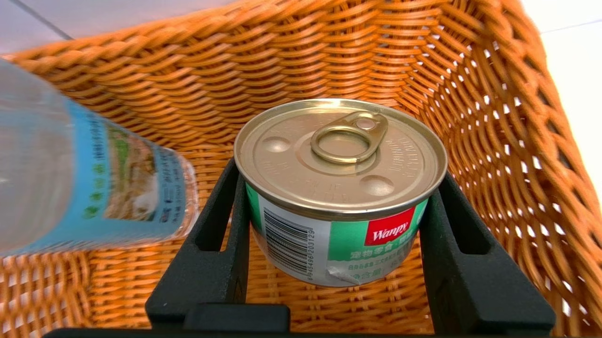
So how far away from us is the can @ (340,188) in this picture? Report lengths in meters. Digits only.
0.090
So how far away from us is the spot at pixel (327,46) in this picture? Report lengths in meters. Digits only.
0.159
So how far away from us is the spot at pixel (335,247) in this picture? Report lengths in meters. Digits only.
0.091
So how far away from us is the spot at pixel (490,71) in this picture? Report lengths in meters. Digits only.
0.135
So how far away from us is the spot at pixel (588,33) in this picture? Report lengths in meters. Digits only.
0.212
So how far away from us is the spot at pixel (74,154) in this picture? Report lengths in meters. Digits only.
0.107
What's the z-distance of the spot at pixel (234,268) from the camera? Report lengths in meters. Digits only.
0.079
